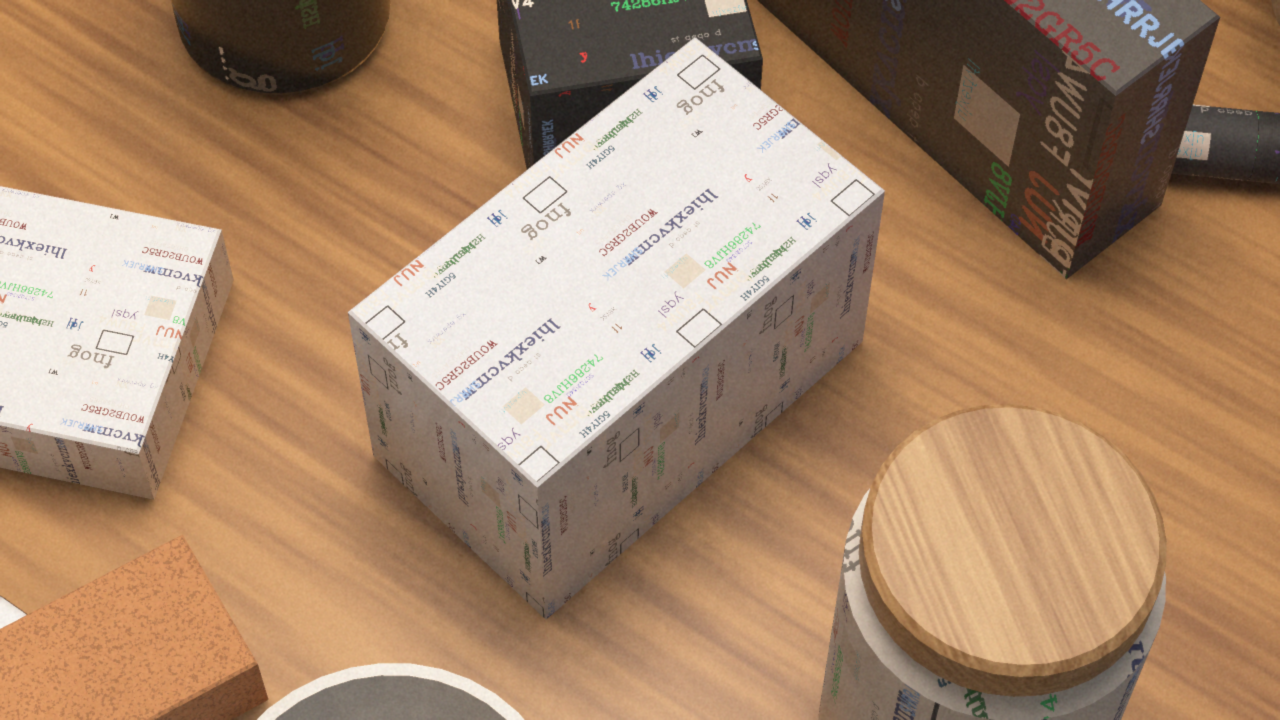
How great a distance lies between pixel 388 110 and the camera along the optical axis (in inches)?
31.46

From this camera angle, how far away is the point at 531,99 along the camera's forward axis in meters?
0.728

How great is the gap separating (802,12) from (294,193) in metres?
0.164

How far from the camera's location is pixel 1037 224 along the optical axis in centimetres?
76.3

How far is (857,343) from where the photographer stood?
0.755 m

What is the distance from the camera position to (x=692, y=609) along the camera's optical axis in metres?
0.715

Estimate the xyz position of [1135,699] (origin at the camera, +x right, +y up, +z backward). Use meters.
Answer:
(0.132, -0.091, -0.702)

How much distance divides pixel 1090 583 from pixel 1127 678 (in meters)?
0.027

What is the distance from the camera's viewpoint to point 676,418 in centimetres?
68.6

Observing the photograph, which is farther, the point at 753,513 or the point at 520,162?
the point at 520,162

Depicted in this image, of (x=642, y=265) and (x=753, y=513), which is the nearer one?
(x=642, y=265)

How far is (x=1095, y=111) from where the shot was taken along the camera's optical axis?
702 mm

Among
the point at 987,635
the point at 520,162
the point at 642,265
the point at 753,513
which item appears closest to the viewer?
the point at 987,635

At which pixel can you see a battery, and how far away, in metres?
(1230, 145), 0.771 metres

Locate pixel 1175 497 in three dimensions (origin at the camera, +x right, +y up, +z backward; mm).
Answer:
(149, -38, -733)

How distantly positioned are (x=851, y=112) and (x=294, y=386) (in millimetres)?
189

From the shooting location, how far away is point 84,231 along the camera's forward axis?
74.3 centimetres

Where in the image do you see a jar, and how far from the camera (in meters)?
(997,576), 0.583 meters

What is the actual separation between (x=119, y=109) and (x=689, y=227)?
211 millimetres
